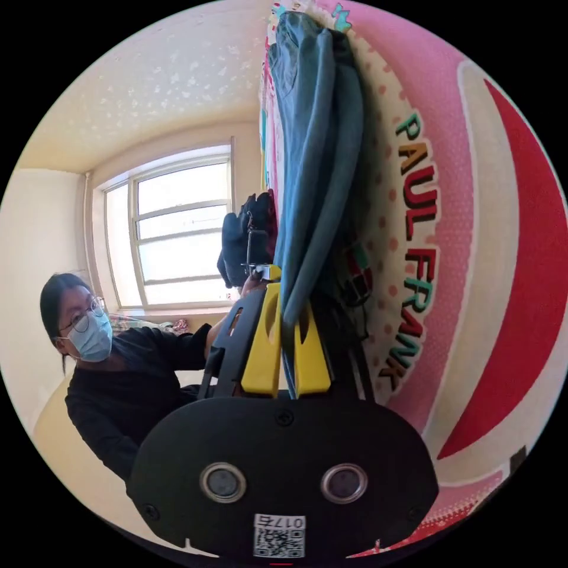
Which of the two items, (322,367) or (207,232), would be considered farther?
(207,232)

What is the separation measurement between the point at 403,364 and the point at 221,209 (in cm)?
184.9

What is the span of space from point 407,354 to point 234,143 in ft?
6.25

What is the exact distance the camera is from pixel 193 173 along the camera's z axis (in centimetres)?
137.0

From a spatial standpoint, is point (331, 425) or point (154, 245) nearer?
point (331, 425)

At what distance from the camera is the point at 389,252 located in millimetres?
70

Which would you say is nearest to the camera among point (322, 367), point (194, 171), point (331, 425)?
point (331, 425)

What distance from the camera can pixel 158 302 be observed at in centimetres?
183.3

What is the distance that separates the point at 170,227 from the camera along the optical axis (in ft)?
5.04

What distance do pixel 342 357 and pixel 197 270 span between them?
197.0 cm

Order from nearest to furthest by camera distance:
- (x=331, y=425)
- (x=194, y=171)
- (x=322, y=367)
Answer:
1. (x=331, y=425)
2. (x=322, y=367)
3. (x=194, y=171)

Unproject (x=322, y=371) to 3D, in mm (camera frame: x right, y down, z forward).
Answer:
(16, 35, 65)

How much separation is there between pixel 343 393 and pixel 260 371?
0.115 ft

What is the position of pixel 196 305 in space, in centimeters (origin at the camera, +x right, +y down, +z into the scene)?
(-105.7, 18.7, 184.2)

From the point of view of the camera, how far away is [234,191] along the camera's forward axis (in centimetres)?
136.8

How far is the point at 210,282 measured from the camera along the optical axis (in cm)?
179.8

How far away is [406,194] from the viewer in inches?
2.03

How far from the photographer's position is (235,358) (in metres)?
0.07

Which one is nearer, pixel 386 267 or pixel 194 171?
pixel 386 267

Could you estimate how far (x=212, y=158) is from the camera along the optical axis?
1.30m

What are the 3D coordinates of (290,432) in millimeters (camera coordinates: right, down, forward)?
(2, 44, 41)

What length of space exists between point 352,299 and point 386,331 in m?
0.04
